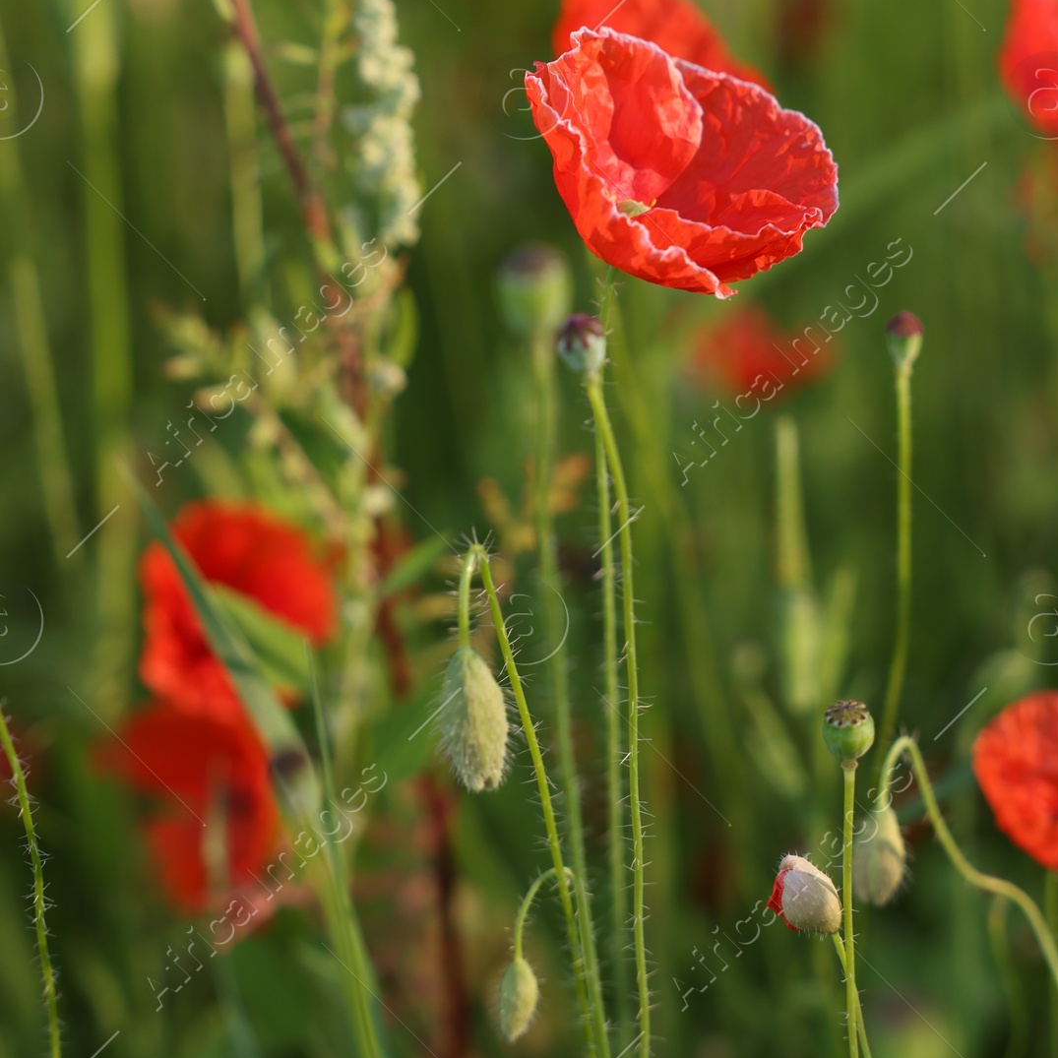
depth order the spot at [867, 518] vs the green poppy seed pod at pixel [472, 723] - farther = the spot at [867, 518]
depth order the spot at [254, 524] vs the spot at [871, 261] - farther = the spot at [871, 261]
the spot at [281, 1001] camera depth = 0.46 metres
